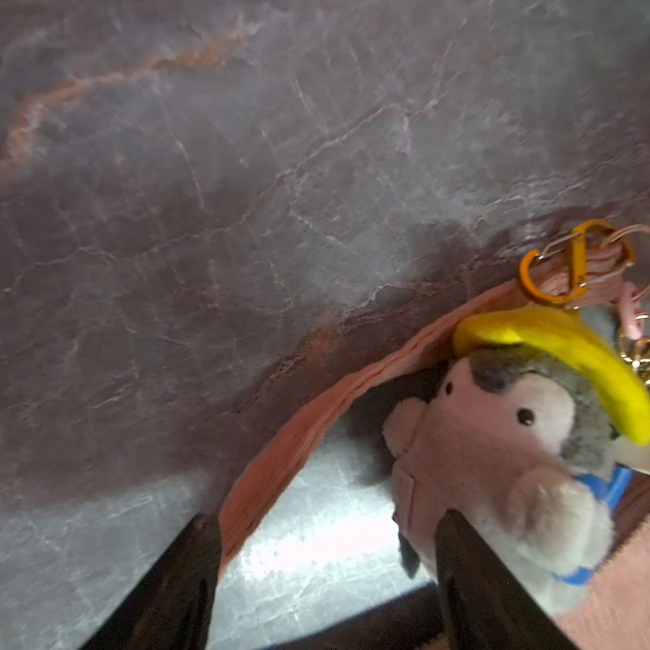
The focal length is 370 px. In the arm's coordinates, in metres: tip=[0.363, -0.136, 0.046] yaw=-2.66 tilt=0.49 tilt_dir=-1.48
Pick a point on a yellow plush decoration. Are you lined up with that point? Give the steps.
Yellow plush decoration: pixel (548, 328)
Going straight down, the gripper lands at: (305, 468)
Offset right in the picture ≈ 0.064 m
Offset up in the picture ≈ 0.049 m
Picture right, in the arm's axes = (cos(yaw), sin(yaw)) = (cos(-2.66), sin(-2.66)) = (-0.886, -0.463)
Picture up, in the arm's axes = (-sin(yaw), cos(yaw)) = (0.463, -0.886)
Move = offset right × picture right + offset up × picture up = 0.064 × (-0.886, -0.463) + 0.049 × (0.463, -0.886) = (-0.034, -0.073) m
New position = tip + move = (0.363, -0.136) + (-0.034, -0.073) = (0.329, -0.209) m
Distance to move = √((-0.034)² + (-0.073)²) = 0.081 m
Lined up (within 0.02 m)? 0.081 ≥ 0.02, so no
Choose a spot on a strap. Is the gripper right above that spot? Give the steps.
Strap: pixel (325, 409)
Going straight down, the gripper lands at: (305, 468)
Offset right in the picture ≈ 0.004 m
Offset up in the picture ≈ 0.024 m
Picture right, in the arm's axes = (cos(yaw), sin(yaw)) = (cos(-2.66), sin(-2.66)) = (-0.886, -0.463)
Picture up, in the arm's axes = (-sin(yaw), cos(yaw)) = (0.463, -0.886)
Move = offset right × picture right + offset up × picture up = 0.004 × (-0.886, -0.463) + 0.024 × (0.463, -0.886) = (0.008, -0.023) m
New position = tip + move = (0.363, -0.136) + (0.008, -0.023) = (0.371, -0.159) m
Distance to move = √(0.008² + (-0.023)²) = 0.024 m
Lined up (within 0.02 m)? 0.024 ≥ 0.02, so no
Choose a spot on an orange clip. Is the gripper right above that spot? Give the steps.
Orange clip: pixel (599, 224)
Going straight down, the gripper lands at: (305, 468)
Offset right in the picture ≈ 0.125 m
Offset up in the picture ≈ 0.087 m
Picture right, in the arm's axes = (cos(yaw), sin(yaw)) = (cos(-2.66), sin(-2.66)) = (-0.886, -0.463)
Picture up, in the arm's axes = (-sin(yaw), cos(yaw)) = (0.463, -0.886)
Move = offset right × picture right + offset up × picture up = 0.125 × (-0.886, -0.463) + 0.087 × (0.463, -0.886) = (-0.070, -0.135) m
New position = tip + move = (0.363, -0.136) + (-0.070, -0.135) = (0.293, -0.271) m
Distance to move = √((-0.070)² + (-0.135)²) = 0.152 m
Lined up (within 0.02 m)? 0.152 ≥ 0.02, so no
